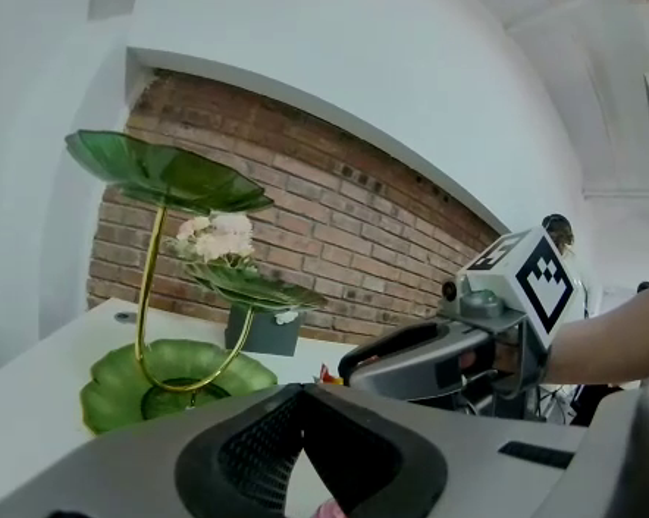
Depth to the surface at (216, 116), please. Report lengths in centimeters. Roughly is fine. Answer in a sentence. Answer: The surface at (216, 116) appears at a camera distance of 57 cm.
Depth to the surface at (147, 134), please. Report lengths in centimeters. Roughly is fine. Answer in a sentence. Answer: The surface at (147, 134) appears at a camera distance of 50 cm.
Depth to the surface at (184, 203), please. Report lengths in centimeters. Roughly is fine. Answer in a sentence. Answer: The surface at (184, 203) appears at a camera distance of 14 cm.
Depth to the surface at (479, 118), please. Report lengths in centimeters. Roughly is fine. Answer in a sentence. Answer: The surface at (479, 118) appears at a camera distance of 83 cm.
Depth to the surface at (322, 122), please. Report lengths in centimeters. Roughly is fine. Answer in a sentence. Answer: The surface at (322, 122) appears at a camera distance of 71 cm.
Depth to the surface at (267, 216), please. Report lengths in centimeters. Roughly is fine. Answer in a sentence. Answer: The surface at (267, 216) appears at a camera distance of 67 cm.
